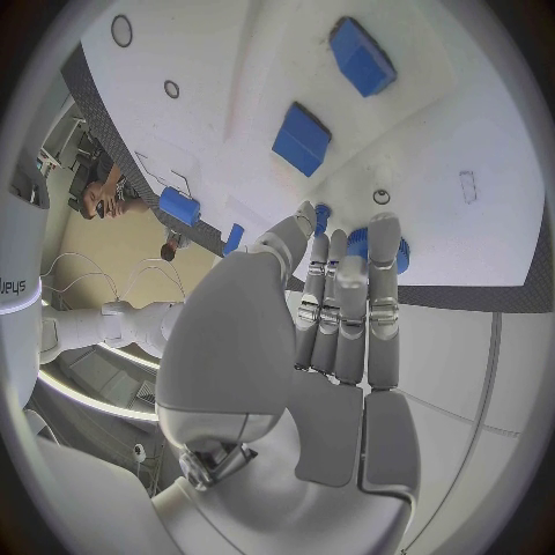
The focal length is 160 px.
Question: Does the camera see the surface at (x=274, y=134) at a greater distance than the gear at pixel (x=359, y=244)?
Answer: no

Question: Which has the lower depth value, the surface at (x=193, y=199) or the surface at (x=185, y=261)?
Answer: the surface at (x=193, y=199)

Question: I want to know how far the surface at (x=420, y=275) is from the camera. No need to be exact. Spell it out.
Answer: thirteen centimetres

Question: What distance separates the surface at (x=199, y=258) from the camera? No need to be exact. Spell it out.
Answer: two hundred thirteen centimetres

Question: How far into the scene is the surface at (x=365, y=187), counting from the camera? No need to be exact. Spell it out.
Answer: nine centimetres

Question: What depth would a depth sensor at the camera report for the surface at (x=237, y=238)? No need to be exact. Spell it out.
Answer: nineteen centimetres

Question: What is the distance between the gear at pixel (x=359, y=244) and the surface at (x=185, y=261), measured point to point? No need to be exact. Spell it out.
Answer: two hundred fifty-eight centimetres

